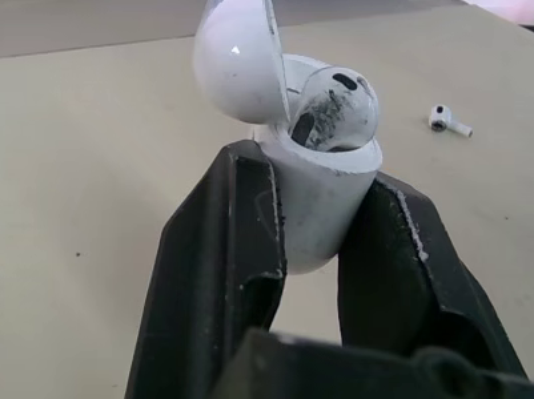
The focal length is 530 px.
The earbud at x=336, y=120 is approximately 0.5 inches in width.
